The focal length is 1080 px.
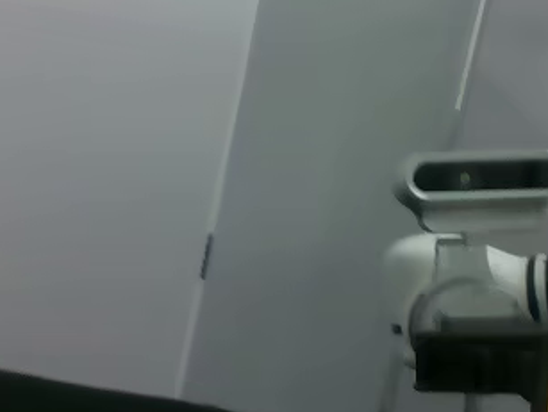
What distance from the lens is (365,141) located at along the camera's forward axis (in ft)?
3.52

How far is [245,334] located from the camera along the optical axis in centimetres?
106.9

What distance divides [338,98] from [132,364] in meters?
0.32

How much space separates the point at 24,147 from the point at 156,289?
0.17m

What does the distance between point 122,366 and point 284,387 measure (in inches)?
7.12

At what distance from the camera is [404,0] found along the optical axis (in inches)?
41.49

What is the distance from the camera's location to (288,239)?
3.484 feet

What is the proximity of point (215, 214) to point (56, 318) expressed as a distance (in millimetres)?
170

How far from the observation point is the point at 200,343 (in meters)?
1.05

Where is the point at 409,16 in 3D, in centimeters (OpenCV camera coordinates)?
(13.4, -18.7, 106.2)

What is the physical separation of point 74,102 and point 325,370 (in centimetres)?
38.8

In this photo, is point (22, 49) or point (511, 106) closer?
point (22, 49)

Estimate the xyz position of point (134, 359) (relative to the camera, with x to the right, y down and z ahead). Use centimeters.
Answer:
(-12.8, 14.1, 101.6)

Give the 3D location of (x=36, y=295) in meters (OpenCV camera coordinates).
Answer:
(-0.213, 0.080, 0.991)

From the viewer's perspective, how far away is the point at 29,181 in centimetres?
96.5

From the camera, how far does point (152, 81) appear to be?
3.126ft

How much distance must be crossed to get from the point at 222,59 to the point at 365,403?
419 mm

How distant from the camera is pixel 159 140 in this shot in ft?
3.17

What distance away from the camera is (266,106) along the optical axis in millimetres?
1008
